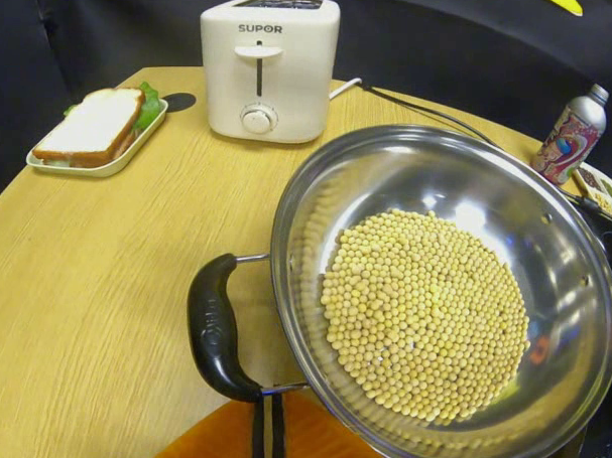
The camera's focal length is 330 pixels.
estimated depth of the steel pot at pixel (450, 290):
8.7 inches
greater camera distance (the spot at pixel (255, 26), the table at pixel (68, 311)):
The spot at pixel (255, 26)
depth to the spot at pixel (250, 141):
12.6 inches
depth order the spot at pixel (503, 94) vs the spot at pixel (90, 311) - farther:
The spot at pixel (503, 94)
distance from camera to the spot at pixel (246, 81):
9.8 inches
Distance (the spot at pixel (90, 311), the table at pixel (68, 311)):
0.8 inches
